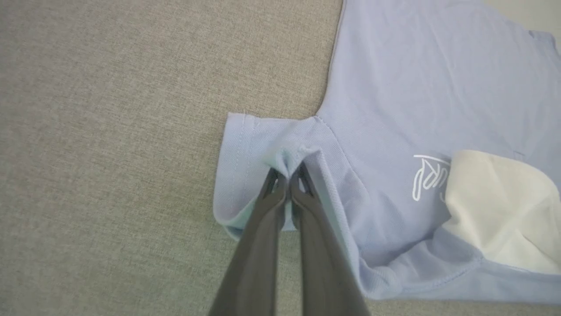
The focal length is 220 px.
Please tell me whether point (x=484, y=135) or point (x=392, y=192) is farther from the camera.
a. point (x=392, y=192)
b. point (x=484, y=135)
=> b. point (x=484, y=135)
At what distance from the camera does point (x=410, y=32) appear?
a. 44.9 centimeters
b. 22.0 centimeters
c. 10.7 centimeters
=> b. 22.0 centimeters
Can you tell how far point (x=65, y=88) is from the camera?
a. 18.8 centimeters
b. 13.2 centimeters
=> b. 13.2 centimeters
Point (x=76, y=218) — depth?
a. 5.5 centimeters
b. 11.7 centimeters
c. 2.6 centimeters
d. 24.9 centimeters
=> b. 11.7 centimeters
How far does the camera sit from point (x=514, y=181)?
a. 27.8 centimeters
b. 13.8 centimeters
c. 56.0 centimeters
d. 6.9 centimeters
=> b. 13.8 centimeters
